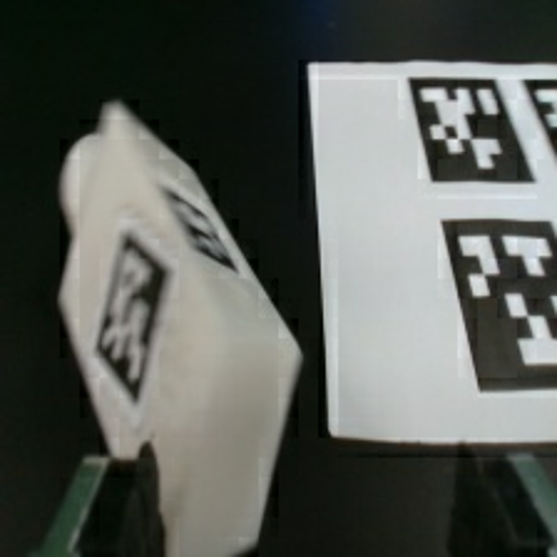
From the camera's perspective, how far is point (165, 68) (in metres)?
0.21

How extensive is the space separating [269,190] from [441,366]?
0.08 m

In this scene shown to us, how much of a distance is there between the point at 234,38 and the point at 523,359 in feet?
0.56

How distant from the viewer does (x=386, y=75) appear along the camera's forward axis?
0.693 feet

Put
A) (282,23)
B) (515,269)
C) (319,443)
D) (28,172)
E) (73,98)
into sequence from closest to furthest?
1. (319,443)
2. (515,269)
3. (28,172)
4. (73,98)
5. (282,23)

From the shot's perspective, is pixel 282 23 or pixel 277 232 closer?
pixel 277 232

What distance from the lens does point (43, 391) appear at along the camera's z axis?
0.13 metres

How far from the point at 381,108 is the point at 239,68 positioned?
76 millimetres

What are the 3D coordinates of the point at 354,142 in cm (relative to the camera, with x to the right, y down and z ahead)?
(3.5, -3.5, 18.9)

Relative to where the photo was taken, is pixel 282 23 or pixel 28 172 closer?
pixel 28 172

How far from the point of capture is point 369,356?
0.461 ft

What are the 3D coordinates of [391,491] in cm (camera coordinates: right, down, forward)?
(3.4, 3.8, 12.1)

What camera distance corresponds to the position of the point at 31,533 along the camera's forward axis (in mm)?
116

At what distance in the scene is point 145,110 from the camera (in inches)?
7.78

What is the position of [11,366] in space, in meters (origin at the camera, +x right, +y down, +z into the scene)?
(-0.095, 0.018, 0.138)

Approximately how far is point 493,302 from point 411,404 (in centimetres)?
4.5

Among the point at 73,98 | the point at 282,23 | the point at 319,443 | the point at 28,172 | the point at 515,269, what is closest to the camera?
the point at 319,443

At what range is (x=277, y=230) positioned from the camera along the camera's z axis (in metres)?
0.17

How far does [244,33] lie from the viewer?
22.8 cm

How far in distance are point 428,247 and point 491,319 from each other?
0.03 metres

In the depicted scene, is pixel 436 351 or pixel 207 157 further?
pixel 207 157

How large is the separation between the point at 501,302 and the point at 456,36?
0.12 m

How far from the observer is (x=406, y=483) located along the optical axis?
122mm
